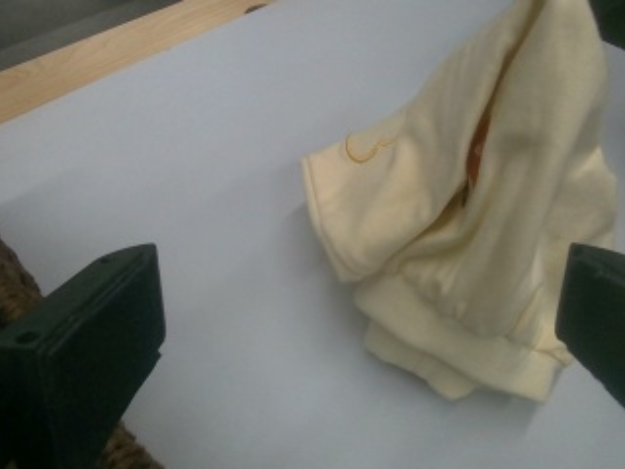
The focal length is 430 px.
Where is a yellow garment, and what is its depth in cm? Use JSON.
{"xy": [473, 213], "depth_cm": 18.2}
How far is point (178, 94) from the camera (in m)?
0.38
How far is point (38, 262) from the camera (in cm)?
27.1
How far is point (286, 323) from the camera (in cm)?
26.4
